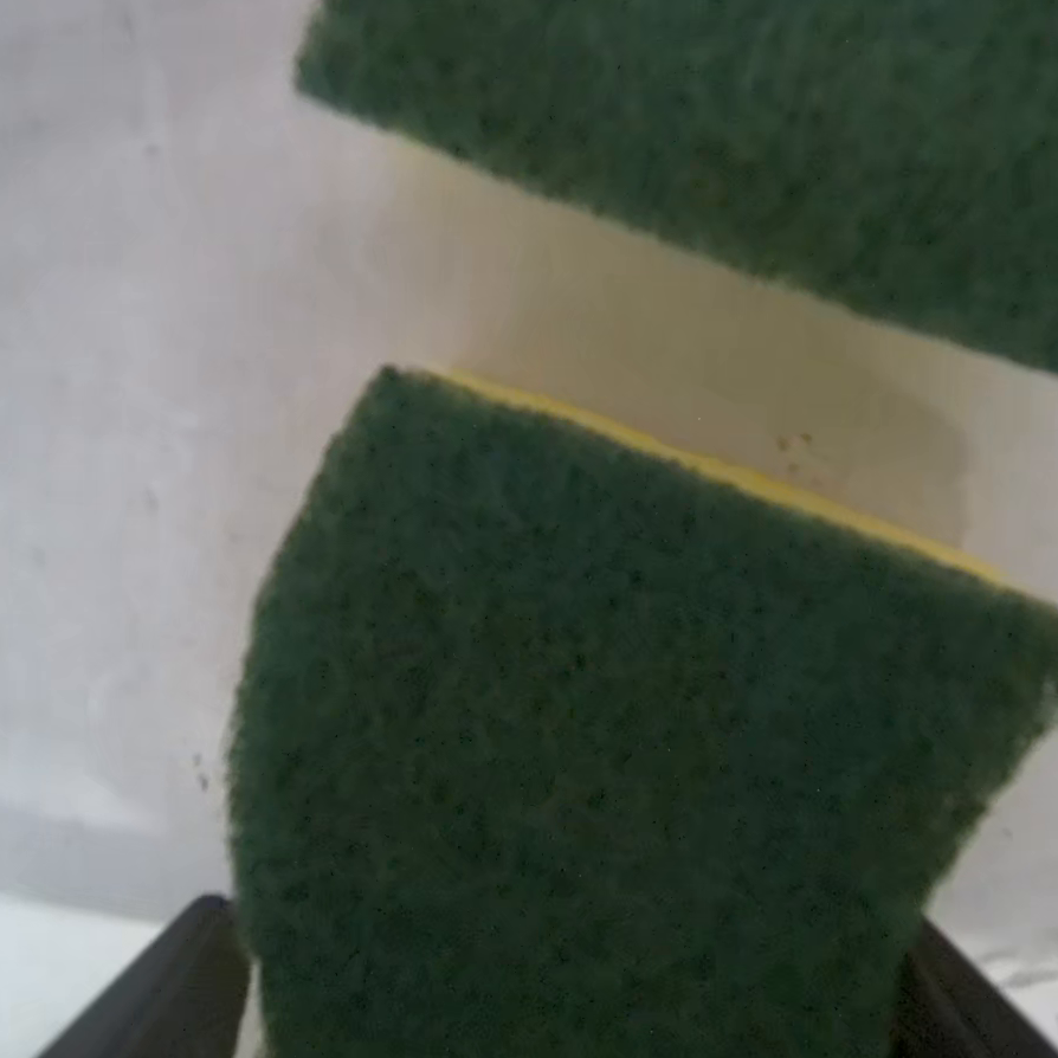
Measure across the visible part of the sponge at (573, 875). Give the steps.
Physical size ≈ 6.7 cm
Edge pixels: (229, 741), (895, 1002)
Apparent size = √((895 - 229)² + (1002 - 741)²) = 715 px
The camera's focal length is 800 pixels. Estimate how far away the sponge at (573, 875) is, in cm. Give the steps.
Distance from the camera = focal length · physical size / apparent size = 800 · 6.7 / 715 = 7.5 cm
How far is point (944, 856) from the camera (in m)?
0.074
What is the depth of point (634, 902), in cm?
7.3
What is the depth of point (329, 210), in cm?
7.8
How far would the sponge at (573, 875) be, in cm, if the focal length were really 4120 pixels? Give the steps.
Distance from the camera = focal length · physical size / apparent size = 4120 · 6.7 / 715 = 38.6 cm
